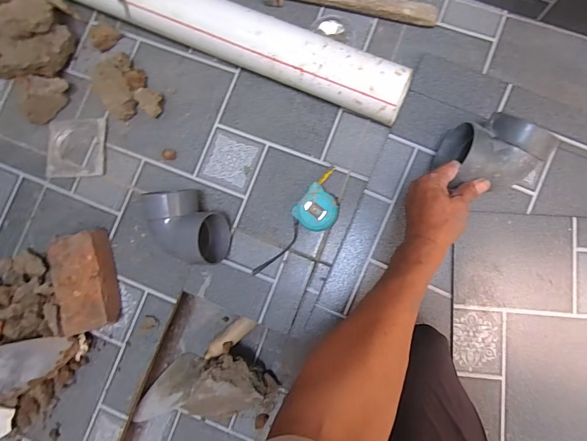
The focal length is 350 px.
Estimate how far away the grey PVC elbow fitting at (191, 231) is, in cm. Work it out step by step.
Endpoints: (147, 226), (230, 226)
Real span ≈ 13.1 cm
Apparent span = 230 - 147 = 83 px
Depth = focal length * real span / apparent span = 350 * 13.1 / 83 = 55.2 cm
